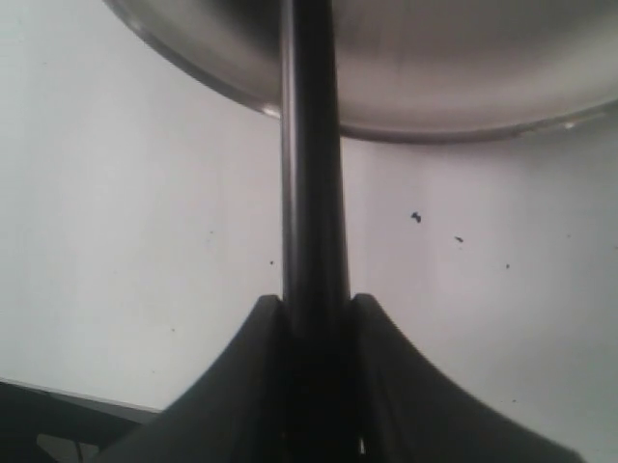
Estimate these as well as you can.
Of the pair the spot at column 146, row 149 and the knife seen at column 311, row 145, the one farther out is the spot at column 146, row 149.
Of the pair the spot at column 550, row 123 and the spot at column 86, row 283, the one farther out is the spot at column 86, row 283.
Of the pair the spot at column 43, row 169 and the spot at column 611, row 422, the one farther out is the spot at column 43, row 169.
Measured in 3D, the distance from the spot at column 611, row 422 to the knife seen at column 311, row 145 is 12.5 cm.
The estimated depth of the spot at column 146, row 273 from the camera is 16.7 cm.
In this image, the depth of the spot at column 152, row 226 is roughly 16.6 cm.
The actual distance between the spot at column 550, row 123 and the spot at column 146, row 273 is close to 13.6 cm.
Going straight from the spot at column 152, row 226 to the spot at column 86, row 283 covers 3.2 cm.
